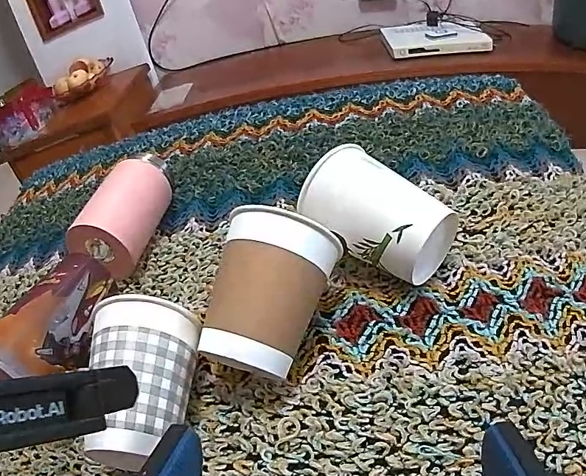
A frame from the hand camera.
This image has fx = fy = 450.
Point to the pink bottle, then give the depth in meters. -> (124, 220), 0.339 m
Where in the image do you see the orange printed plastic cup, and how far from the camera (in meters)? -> (32, 331), 0.248 m
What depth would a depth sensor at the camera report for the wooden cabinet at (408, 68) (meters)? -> 1.229
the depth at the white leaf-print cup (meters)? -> 0.262
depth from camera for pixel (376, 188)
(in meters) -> 0.271
